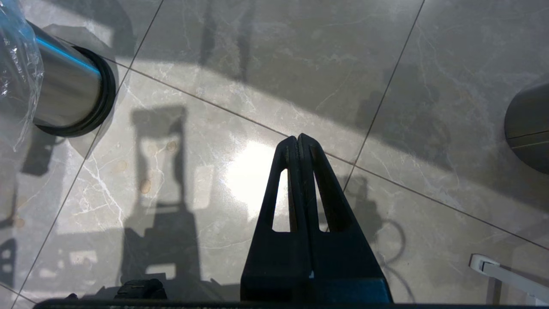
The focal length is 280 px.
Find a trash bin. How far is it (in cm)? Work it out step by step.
Pixel: (526, 116)
Edge pixels: (526, 88), (526, 164)
Apparent span = 164 - 88 = 76 px
True span ≈ 16.7 cm
Distance from the camera = focal length · true span / apparent span = 280 · 16.7 / 76 = 61.5 cm
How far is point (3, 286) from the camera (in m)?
0.649
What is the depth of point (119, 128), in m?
0.666
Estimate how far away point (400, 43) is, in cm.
64.3
